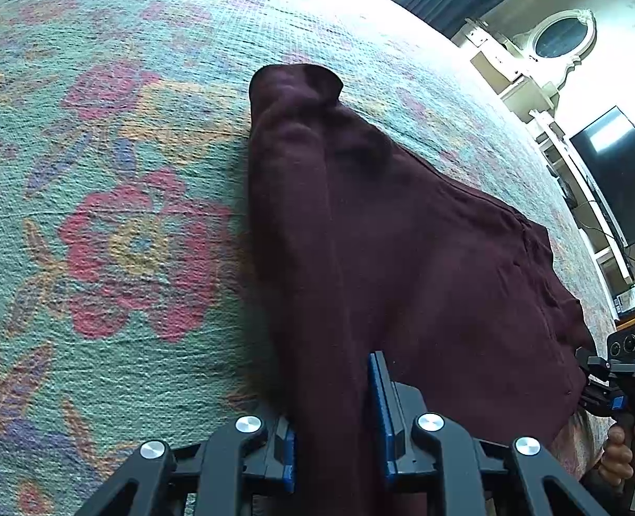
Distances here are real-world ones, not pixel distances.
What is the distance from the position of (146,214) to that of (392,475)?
0.119 m

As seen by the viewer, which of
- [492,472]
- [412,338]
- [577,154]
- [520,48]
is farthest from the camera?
[520,48]

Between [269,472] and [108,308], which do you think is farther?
[108,308]

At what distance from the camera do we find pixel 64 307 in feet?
0.262

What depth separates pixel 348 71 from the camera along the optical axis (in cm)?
28.4

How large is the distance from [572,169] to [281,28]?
1.889 meters

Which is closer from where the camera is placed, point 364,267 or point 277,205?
point 277,205

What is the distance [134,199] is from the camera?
4.41 inches

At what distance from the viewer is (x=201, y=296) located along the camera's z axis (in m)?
0.109

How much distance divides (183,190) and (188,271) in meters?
0.037

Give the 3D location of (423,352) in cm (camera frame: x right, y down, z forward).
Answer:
(4.7, 4.2, 13.3)

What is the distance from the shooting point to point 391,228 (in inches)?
6.17

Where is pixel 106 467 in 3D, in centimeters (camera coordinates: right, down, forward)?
(-6.3, 5.9, 6.3)

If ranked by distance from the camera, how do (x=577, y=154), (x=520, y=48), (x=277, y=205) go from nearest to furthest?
(x=277, y=205)
(x=577, y=154)
(x=520, y=48)

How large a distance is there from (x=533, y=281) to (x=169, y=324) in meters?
0.248

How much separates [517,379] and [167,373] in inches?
6.93

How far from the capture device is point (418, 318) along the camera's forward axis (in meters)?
0.140

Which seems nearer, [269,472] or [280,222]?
[269,472]

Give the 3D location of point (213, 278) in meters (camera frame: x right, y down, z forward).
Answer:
(-0.039, 0.007, 0.114)

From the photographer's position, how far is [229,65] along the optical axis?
0.626 feet

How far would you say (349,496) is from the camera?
0.259 feet

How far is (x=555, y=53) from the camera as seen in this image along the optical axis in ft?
5.315

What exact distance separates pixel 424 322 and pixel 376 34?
1.743ft
